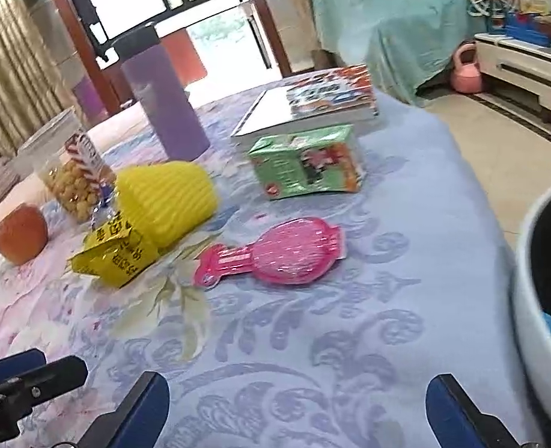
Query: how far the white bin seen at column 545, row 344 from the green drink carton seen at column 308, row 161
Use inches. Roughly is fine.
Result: roughly 8in
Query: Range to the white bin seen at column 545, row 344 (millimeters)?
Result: roughly 97mm
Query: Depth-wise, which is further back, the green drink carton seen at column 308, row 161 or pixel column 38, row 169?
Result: pixel column 38, row 169
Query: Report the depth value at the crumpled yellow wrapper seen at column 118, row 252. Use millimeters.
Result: roughly 258mm
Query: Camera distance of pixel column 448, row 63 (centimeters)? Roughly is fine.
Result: roughly 144cm
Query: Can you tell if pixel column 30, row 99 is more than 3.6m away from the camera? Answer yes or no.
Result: no
